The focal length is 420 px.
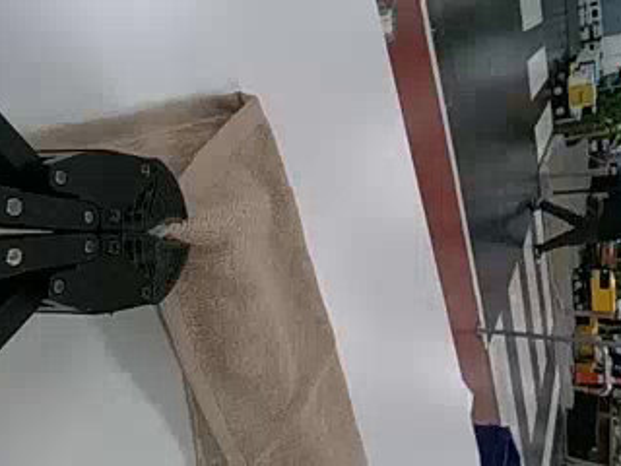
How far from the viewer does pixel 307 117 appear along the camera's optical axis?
0.381 m

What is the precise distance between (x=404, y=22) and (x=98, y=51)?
8.670 ft

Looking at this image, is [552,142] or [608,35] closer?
[552,142]

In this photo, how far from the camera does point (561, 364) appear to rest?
717.6 centimetres

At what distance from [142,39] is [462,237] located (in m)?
3.312

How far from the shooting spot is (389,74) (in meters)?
0.485

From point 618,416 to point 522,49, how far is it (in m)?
7.189

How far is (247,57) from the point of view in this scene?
0.329m

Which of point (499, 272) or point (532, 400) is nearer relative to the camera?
point (499, 272)

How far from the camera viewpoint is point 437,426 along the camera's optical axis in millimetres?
576

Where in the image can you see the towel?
(251,263)

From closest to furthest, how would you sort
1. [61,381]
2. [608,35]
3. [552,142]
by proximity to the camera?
[61,381] < [552,142] < [608,35]

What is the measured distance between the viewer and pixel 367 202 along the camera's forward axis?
451 mm

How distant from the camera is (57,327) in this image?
0.235 metres

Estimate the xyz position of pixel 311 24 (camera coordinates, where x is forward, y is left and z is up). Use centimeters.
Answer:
(38.5, -0.1, 19.2)

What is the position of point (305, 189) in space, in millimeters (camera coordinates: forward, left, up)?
(377, 4, 39)

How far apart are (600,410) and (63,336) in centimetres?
998.5

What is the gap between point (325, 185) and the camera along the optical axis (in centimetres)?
39.7
